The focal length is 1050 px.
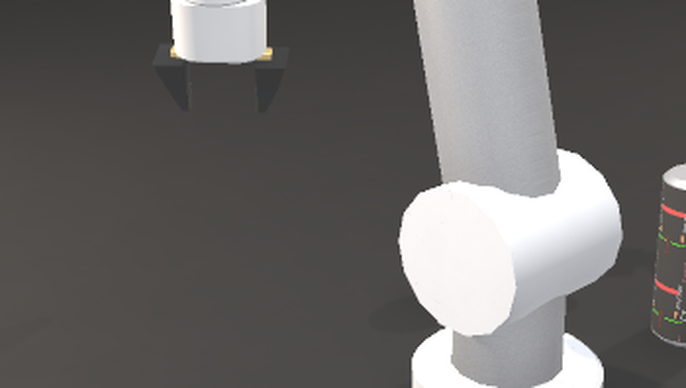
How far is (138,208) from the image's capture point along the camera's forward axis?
44.83 inches

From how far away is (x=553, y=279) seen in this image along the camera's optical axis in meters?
0.675

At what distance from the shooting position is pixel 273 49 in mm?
913

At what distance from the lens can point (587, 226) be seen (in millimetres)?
689

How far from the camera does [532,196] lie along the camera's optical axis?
0.673 metres

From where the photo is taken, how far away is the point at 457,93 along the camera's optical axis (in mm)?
664

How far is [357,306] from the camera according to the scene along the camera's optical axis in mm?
907

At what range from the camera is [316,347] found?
0.842 m

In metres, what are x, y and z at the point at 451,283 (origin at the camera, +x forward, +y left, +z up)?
(0.689, -0.070, -0.058)

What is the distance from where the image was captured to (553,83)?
5.076 ft
